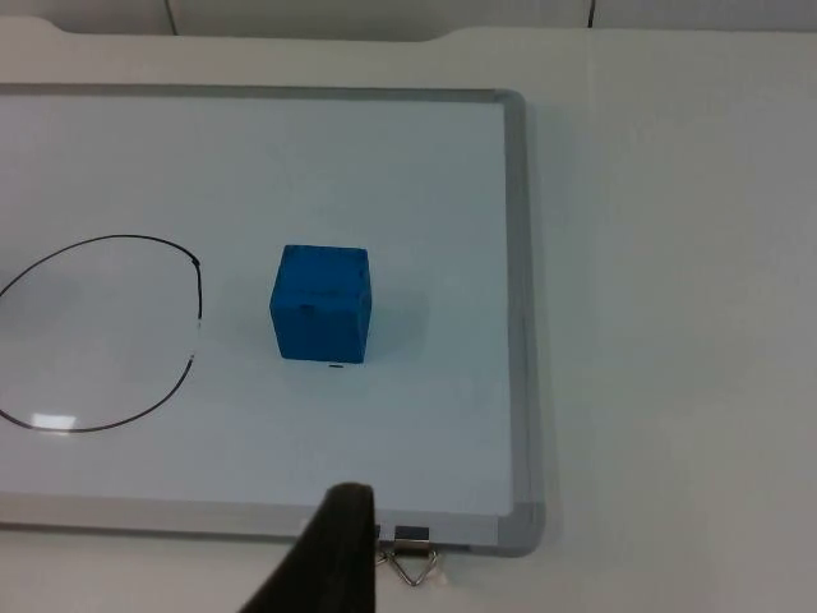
what is distance of the blue cube to the camera
Options: 429 mm | 1385 mm | 937 mm | 634 mm
Answer: 429 mm
What distance separates the drawn circle from the camera?
Options: 710 mm | 492 mm
Answer: 492 mm
width of the metal binder clip at column 412, row 543?
Options: 22 mm | 12 mm
Answer: 22 mm
